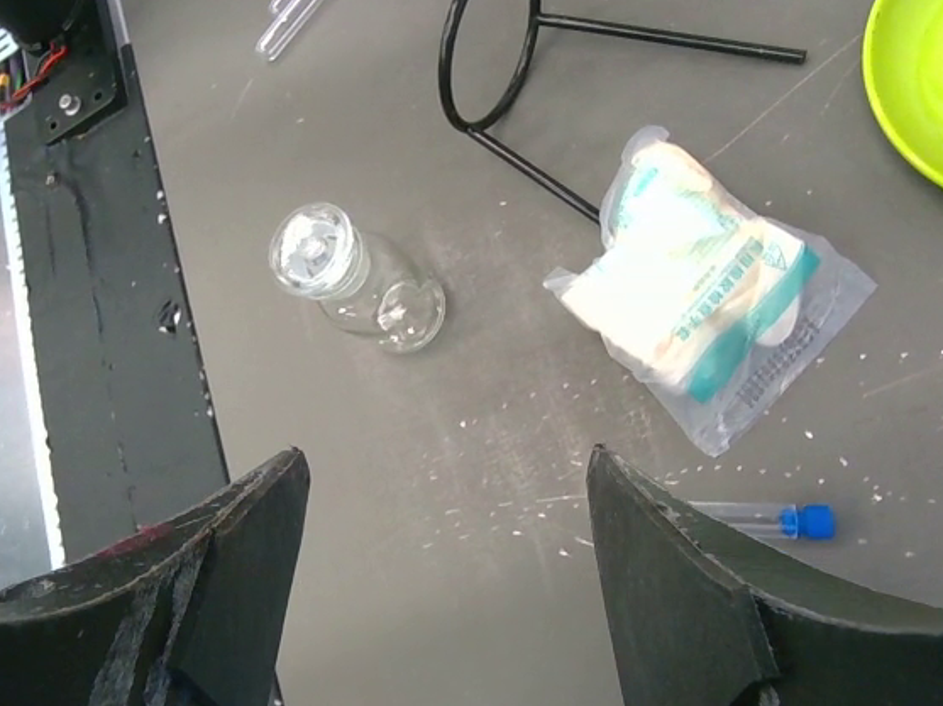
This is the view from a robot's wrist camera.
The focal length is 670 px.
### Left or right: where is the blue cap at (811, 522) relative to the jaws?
Right

